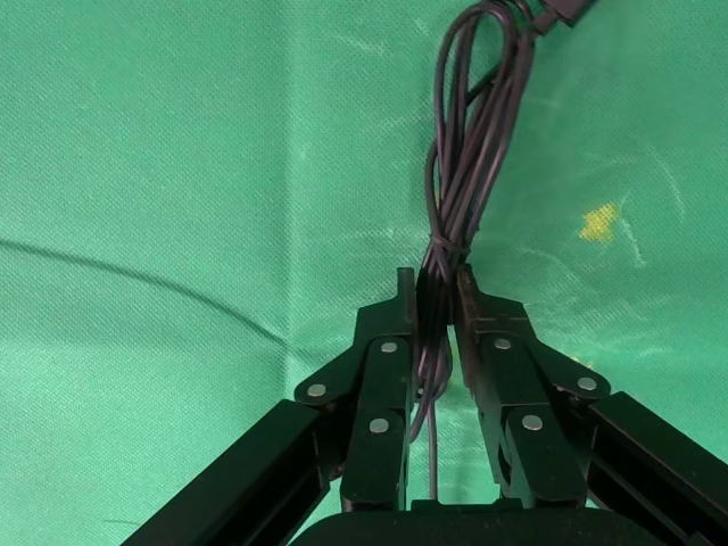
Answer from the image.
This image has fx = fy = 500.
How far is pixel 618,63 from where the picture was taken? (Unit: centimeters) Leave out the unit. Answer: 15.5
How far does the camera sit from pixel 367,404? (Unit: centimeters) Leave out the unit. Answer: 9.5
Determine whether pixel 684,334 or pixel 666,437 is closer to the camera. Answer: pixel 666,437
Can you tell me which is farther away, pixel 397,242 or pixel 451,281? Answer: pixel 397,242
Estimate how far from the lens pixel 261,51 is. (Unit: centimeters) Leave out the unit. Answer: 16.1
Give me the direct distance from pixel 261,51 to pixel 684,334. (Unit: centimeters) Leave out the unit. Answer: 17.7
